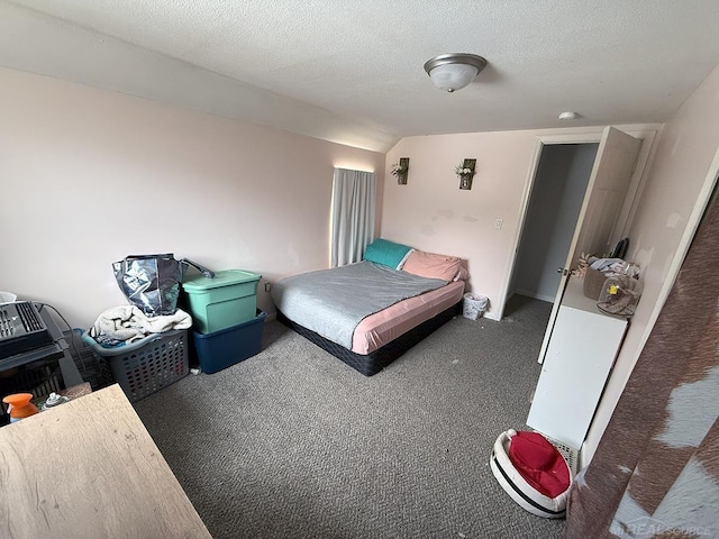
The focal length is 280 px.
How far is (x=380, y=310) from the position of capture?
7.86 feet

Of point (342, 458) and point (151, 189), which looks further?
point (151, 189)

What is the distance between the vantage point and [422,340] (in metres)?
2.79

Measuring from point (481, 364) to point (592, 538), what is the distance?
151cm

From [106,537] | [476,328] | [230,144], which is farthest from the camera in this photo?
[476,328]

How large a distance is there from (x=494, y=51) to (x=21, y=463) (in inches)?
83.8

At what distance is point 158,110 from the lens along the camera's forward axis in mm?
1971

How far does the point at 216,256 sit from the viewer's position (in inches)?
97.2

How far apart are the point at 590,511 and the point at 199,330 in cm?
232

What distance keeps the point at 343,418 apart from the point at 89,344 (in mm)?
1574

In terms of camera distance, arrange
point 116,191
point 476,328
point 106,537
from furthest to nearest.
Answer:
point 476,328
point 116,191
point 106,537

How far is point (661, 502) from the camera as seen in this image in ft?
2.19

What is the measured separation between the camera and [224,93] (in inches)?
81.1

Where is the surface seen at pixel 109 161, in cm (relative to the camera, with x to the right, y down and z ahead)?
(-160, -69, 183)

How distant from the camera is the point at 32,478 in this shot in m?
0.64

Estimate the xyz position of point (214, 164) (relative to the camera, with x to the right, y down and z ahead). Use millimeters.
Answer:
(-1177, -849, 2305)

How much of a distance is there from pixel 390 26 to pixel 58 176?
2008mm

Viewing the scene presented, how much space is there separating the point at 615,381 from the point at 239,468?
1972mm

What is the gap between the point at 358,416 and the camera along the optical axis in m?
1.83

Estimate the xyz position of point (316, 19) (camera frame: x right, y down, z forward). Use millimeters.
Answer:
(-178, -1026, 1170)

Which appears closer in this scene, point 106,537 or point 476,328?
point 106,537

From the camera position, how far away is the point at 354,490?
1.39 m

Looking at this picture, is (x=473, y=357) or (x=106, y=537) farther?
(x=473, y=357)
